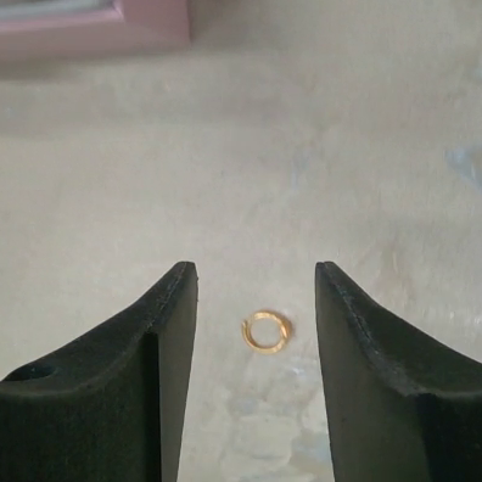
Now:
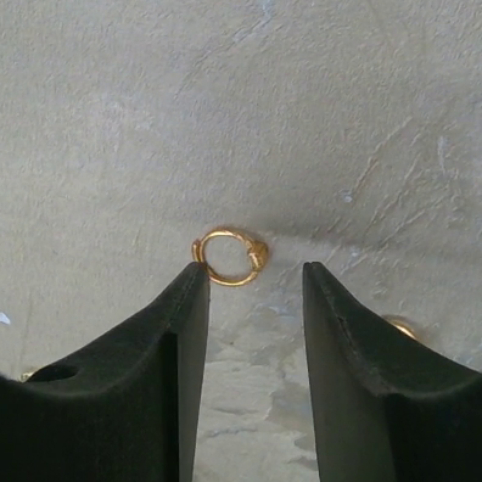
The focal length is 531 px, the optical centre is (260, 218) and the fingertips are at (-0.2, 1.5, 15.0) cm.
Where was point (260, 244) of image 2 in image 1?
[287, 322]
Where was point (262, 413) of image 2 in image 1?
[285, 458]
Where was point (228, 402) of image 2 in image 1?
[260, 449]
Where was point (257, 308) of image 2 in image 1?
[283, 369]
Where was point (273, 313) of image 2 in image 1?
[294, 373]
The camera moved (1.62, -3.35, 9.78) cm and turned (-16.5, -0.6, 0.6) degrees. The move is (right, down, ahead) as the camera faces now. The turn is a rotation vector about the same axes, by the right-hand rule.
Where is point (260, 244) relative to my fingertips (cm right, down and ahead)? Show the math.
Same point in image 1: (287, 322)
Lens distortion: small
Corrected for the turn = (287, 322) rotated by (16.5, 0.6, -0.6) degrees = (292, 167)
Disparity in y = 167 − 244 = -77 px
Pixels from centre = 167 − 218 = -51 px
Depth = (focal length × move down − pixels from centre × move ahead) / disparity = (531 × (-3.35) − (-51) × 9.78) / (-77) = (-1778.85 − (-498.78)) / (-77) = -1280.07 / (-77) = 16.6 cm
Right of the camera = (x − centre x) × depth / focal length = (260 − 260) × 16.6 / 531 = 0.0 cm
Down from the camera = (y − centre y) × depth / focal length = (244 − 218) × 16.6 / 531 = 0.8 cm
From the fingertips = (right, down, depth) − fingertips = (0.0, 0.8, 16.6) − (-0.2, 1.5, 15.0) = (0.2, -0.7, 1.6) cm
If I closed now, would that point be between the fingertips? no
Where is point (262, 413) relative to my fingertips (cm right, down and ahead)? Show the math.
Same point in image 1: (285, 458)
Lens distortion: small
Corrected for the turn = (285, 458) rotated by (16.5, 0.6, -0.6) degrees = (290, 291)
Disparity in y = 291 − 413 = -122 px
Pixels from centre = 291 − 218 = 73 px
Depth = (focal length × move down − pixels from centre × move ahead) / disparity = (531 × (-3.35) − 73 × 9.78) / (-122) = (-1778.85 − 713.94) / (-122) = -2492.79 / (-122) = 20.4 cm
Right of the camera = (x − centre x) × depth / focal length = (262 − 260) × 20.4 / 531 = 0.1 cm
Down from the camera = (y − centre y) × depth / focal length = (413 − 218) × 20.4 / 531 = 7.5 cm
From the fingertips = (right, down, depth) − fingertips = (0.1, 7.5, 20.4) − (-0.2, 1.5, 15.0) = (0.3, 6.0, 5.4) cm
If I closed now, would that point be between the fingertips? no
